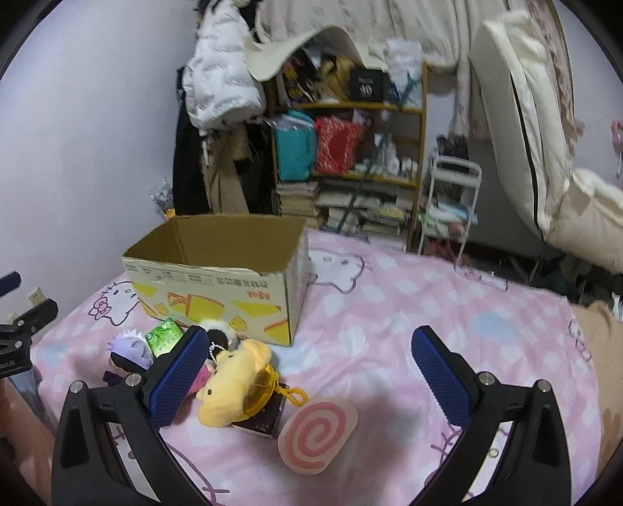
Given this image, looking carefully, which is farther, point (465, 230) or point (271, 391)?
point (465, 230)

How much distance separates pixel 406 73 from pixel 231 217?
910 millimetres

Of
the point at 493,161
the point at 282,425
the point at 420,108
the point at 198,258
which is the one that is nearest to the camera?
the point at 282,425

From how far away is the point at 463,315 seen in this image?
1.041 feet

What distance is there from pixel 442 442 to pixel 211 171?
1253 mm

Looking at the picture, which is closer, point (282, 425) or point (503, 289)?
point (282, 425)

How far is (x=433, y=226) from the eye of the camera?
32.96 inches

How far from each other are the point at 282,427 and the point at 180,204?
45.47 inches

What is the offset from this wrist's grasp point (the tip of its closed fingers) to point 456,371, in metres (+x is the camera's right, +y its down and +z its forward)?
(0.050, 0.003, -0.063)

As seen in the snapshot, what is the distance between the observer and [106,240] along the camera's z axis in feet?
2.925

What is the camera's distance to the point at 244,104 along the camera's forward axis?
27.73 inches

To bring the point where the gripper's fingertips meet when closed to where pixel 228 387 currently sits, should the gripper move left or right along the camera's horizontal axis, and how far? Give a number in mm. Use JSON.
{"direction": "left", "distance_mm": 78}

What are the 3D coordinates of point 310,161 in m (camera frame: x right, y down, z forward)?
(-0.002, -0.440, 1.036)

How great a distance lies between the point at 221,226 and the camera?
371 millimetres

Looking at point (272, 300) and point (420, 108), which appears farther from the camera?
point (420, 108)

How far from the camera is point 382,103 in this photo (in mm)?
825

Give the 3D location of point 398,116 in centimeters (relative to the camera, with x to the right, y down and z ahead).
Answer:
(44.1, -70.7, 99.1)

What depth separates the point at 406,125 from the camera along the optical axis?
999 millimetres

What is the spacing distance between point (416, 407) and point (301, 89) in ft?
3.807

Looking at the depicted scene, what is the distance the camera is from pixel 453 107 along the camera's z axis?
862 millimetres

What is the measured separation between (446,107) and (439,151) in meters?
0.366

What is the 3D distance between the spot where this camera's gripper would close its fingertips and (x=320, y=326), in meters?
0.196

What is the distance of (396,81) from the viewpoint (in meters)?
0.741

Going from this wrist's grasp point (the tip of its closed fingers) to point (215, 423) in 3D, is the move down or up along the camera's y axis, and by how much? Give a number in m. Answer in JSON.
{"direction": "down", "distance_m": 0.124}

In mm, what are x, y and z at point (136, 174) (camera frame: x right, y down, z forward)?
(-904, -437, 952)

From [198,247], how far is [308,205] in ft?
2.676

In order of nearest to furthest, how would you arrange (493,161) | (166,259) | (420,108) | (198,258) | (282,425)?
(282,425)
(166,259)
(198,258)
(420,108)
(493,161)
